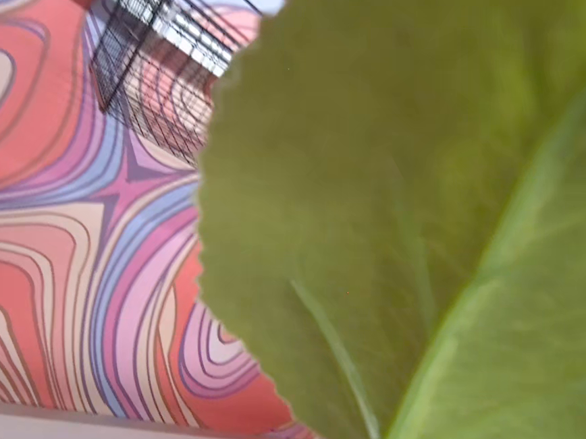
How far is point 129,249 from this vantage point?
0.576 metres

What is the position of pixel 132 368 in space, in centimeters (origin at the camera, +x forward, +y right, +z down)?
(63.2, -21.9, 19.6)

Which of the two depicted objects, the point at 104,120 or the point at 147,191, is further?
the point at 147,191

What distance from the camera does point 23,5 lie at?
0.457 meters

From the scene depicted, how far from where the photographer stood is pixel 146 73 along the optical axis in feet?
1.699

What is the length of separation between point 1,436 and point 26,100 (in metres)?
0.338

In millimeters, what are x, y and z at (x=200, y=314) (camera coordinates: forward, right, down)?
(648, -129, 129)

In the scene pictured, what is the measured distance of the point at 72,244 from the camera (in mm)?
546

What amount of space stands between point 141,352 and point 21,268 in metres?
0.182

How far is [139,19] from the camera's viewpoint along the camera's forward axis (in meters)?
0.467

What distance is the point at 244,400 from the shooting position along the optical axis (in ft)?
2.436

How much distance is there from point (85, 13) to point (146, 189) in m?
0.173

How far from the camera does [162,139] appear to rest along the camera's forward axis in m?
0.549

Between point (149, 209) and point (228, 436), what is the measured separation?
387mm

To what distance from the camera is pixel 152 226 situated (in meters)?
0.577
